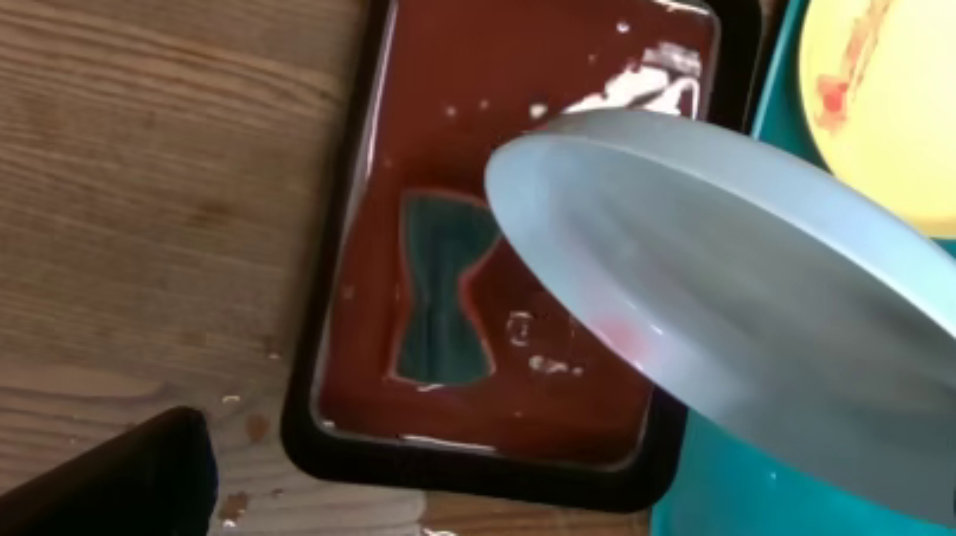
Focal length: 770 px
1. Find the distance between the yellow-green plate at x=947, y=60 and the camera.
0.441m.
2. is the gripper right of the yellow-green plate at x=947, y=60
Return a boolean.
False
